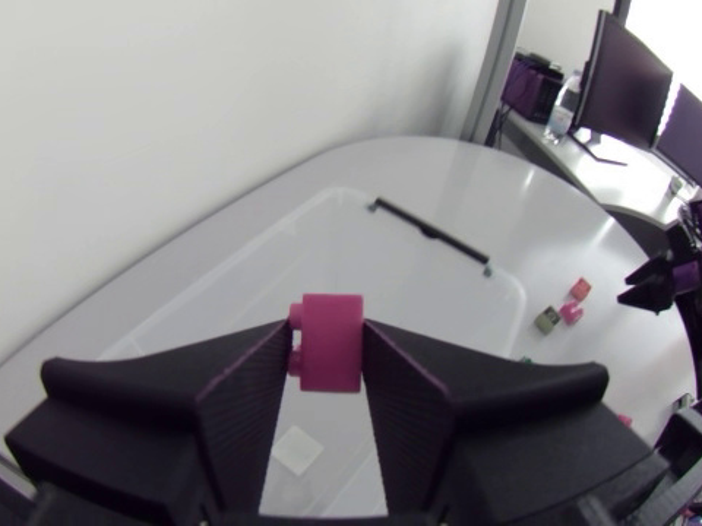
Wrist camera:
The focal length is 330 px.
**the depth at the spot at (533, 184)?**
About 72 cm.

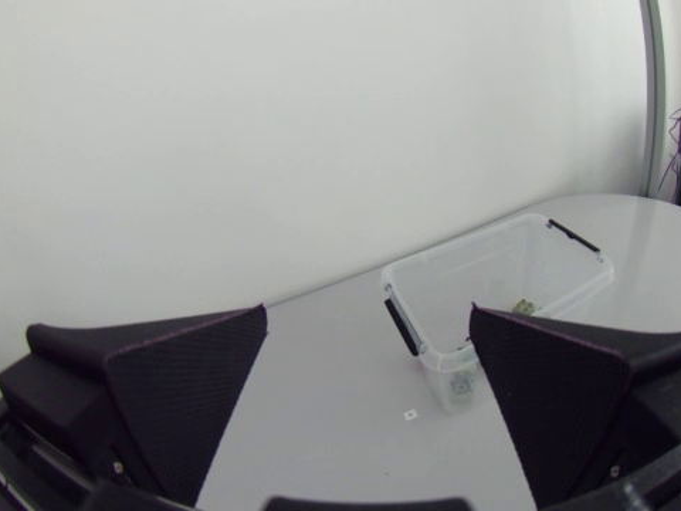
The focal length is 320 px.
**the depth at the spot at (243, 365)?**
About 9 cm.

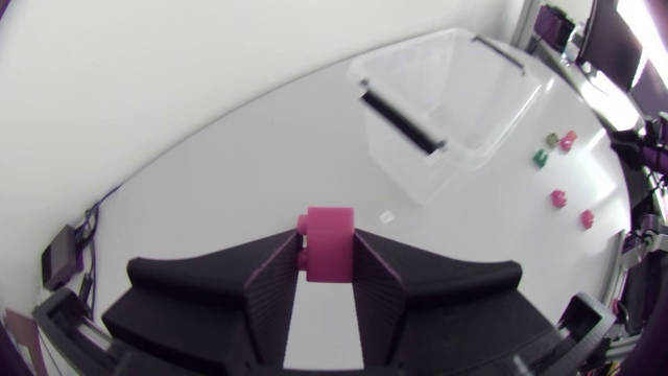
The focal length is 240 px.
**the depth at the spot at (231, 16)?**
About 34 cm.

